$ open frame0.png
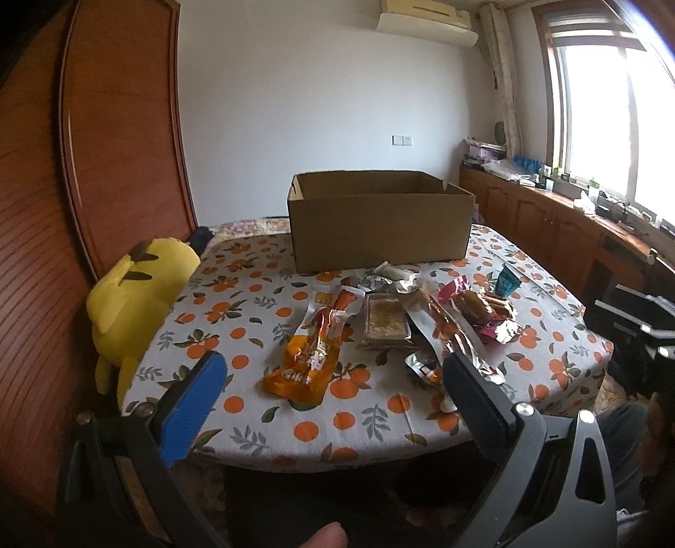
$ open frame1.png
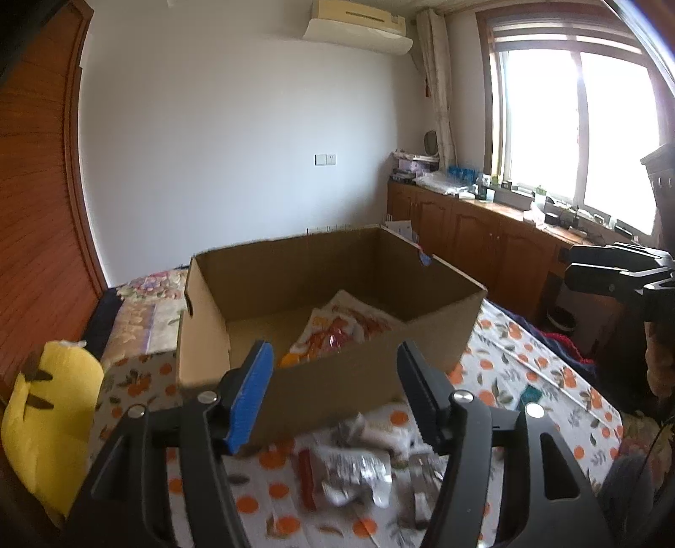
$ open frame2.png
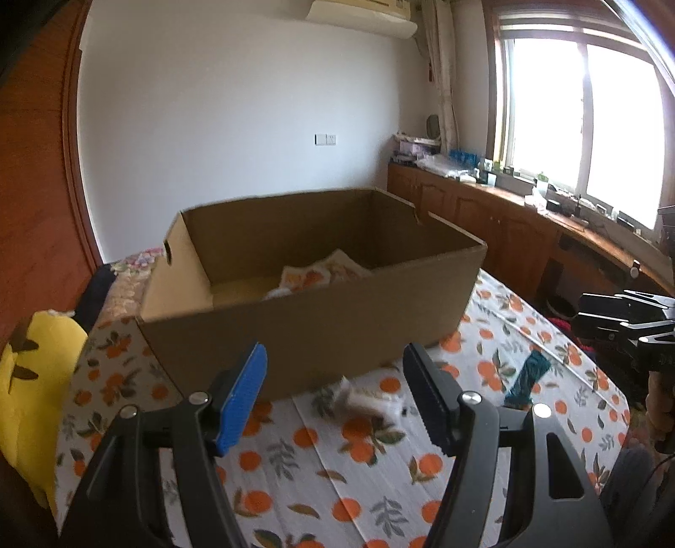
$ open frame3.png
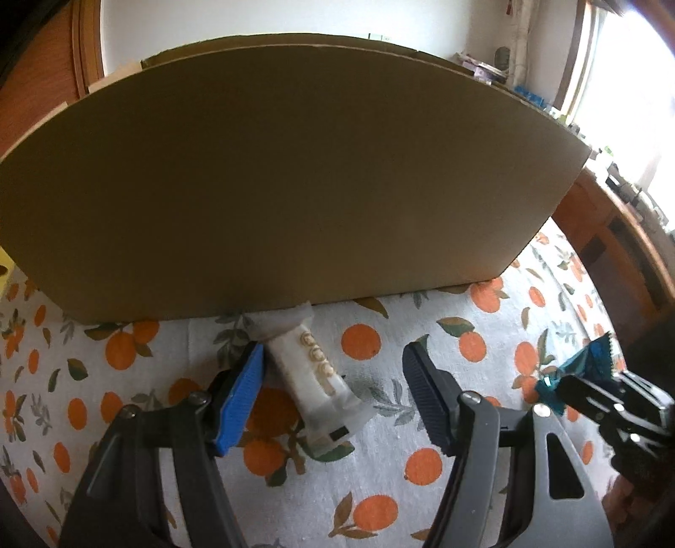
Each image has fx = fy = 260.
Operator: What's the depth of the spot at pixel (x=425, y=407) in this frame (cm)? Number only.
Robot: 8.4
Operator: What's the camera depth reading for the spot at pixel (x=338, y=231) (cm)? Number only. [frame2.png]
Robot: 41.0
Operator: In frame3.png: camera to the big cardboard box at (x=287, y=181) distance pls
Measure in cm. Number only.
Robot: 6.9
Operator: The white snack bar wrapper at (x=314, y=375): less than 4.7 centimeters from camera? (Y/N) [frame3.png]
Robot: N
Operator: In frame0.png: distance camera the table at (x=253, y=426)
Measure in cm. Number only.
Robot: 19.5
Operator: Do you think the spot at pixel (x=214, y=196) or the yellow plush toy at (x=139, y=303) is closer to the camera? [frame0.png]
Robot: yellow plush toy at (x=139, y=303)
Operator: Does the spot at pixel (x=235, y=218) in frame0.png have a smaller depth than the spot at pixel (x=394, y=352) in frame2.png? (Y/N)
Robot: N
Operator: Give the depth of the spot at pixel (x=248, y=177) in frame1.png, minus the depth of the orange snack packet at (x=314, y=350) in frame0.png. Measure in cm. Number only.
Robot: 147.3
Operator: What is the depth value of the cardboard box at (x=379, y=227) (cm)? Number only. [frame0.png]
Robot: 38.5
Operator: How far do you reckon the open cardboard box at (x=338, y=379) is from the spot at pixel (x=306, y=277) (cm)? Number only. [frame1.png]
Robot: 23.4
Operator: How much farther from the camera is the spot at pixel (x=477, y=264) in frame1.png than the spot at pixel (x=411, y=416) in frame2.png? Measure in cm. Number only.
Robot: 125.9
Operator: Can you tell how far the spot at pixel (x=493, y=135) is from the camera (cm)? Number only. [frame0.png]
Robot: 189.1
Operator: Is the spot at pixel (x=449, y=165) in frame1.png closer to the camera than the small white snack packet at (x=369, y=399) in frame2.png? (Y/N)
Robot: N
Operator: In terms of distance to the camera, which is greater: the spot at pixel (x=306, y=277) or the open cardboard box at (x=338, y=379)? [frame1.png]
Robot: spot at pixel (x=306, y=277)
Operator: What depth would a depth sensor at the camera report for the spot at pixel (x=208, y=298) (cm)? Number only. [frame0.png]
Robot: 36.3
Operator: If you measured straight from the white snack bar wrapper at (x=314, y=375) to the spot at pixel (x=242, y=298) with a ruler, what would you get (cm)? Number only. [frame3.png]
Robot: 5.0
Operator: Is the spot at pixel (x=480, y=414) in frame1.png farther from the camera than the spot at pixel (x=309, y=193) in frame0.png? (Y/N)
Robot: N
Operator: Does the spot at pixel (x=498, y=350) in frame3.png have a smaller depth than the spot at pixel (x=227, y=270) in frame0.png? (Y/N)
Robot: Y
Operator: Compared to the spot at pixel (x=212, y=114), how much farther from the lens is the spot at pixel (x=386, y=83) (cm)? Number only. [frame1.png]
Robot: 32.9
